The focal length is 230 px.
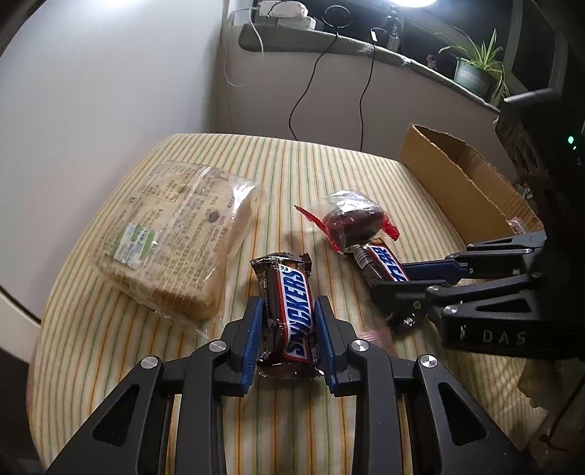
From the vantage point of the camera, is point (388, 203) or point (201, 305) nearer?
point (201, 305)

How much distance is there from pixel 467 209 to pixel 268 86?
51.0cm

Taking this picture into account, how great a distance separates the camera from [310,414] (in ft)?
0.31

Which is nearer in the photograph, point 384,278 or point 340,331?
point 340,331

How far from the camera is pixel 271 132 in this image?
1.877ft

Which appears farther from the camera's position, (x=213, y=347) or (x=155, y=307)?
(x=155, y=307)

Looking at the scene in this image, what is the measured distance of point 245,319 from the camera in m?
0.10

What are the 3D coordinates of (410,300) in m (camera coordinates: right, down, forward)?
(0.066, 0.035, 0.113)

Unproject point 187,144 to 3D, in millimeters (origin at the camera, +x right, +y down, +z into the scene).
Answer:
(-134, -121, 257)

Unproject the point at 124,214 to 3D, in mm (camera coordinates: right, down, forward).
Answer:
(-104, -15, 115)

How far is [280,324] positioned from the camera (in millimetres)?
103

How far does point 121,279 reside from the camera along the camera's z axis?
0.319ft

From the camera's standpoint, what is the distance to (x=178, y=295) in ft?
0.33

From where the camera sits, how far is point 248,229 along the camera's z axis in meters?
0.18

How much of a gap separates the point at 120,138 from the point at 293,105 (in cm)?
43.6

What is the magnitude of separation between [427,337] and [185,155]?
301 millimetres

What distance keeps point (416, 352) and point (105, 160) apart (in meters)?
0.34

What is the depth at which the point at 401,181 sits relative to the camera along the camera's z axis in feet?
0.89

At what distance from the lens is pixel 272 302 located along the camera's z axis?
0.377 ft

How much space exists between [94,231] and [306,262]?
7.40 inches

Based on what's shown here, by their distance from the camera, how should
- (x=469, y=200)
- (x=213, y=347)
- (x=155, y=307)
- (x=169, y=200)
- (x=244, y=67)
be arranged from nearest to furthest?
(x=213, y=347)
(x=155, y=307)
(x=169, y=200)
(x=469, y=200)
(x=244, y=67)

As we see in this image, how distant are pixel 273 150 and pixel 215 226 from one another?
170 millimetres

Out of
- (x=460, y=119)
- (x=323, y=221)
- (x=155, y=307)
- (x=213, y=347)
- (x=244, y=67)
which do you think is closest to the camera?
(x=213, y=347)
